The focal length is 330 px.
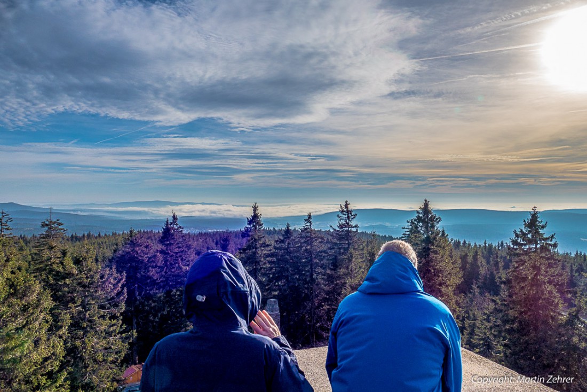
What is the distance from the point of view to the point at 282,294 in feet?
77.4

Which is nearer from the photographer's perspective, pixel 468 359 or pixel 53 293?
pixel 468 359

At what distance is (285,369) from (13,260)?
68.5 ft

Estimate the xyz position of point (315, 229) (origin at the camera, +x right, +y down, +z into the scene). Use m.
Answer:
(1.67, 2.62, 25.17)

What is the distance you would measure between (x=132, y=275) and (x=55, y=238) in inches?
315

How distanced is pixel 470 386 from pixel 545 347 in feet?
36.6

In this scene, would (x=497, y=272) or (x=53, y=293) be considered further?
(x=497, y=272)

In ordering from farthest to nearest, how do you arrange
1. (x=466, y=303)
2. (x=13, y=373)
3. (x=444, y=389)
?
1. (x=466, y=303)
2. (x=13, y=373)
3. (x=444, y=389)

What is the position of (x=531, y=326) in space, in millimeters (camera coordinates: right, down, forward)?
(11535, 6317, 15781)

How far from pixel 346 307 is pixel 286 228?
2281 cm

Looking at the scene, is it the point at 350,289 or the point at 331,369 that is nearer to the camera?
the point at 331,369

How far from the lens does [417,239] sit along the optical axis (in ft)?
68.5

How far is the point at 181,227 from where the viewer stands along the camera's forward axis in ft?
86.8

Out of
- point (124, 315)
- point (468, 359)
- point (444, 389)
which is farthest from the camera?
point (124, 315)

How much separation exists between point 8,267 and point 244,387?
17.8 meters

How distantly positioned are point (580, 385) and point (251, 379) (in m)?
18.3

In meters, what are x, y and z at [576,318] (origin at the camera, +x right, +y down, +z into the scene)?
(13.19, 5.69, 15.22)

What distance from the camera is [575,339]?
1436cm

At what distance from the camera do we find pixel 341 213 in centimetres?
2408

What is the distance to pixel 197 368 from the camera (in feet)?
6.32

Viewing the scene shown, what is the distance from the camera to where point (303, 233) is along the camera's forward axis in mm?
24828

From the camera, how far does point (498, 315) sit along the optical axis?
18.1 m

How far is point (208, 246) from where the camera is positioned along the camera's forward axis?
59.6 m
